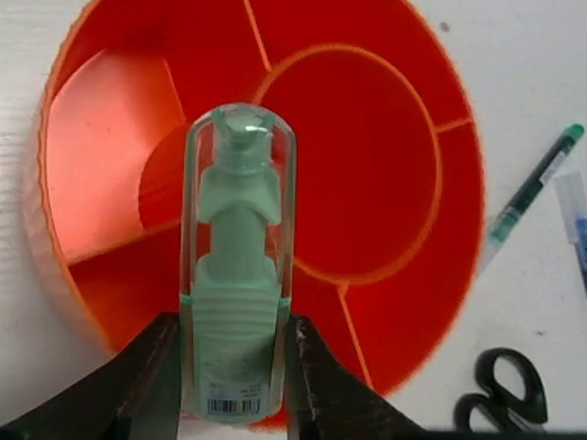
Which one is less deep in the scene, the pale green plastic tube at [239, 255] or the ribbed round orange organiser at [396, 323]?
the pale green plastic tube
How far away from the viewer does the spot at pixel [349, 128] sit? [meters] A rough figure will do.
0.19 meters
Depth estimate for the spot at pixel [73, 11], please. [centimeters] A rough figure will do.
25 centimeters
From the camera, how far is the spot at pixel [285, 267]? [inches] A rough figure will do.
5 inches
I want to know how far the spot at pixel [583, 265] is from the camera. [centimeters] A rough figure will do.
39 centimeters
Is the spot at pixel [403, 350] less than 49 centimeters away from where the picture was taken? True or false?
true
